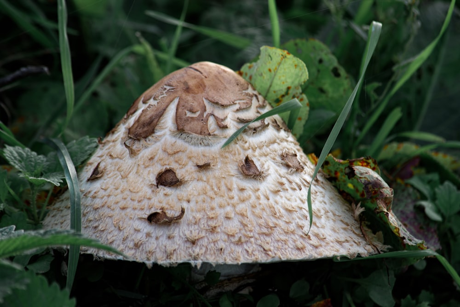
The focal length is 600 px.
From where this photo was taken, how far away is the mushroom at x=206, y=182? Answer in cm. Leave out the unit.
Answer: 24.7
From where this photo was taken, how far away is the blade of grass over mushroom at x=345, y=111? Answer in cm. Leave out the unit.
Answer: 25.2
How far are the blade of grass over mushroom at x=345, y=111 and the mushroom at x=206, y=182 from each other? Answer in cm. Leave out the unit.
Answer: 6.6
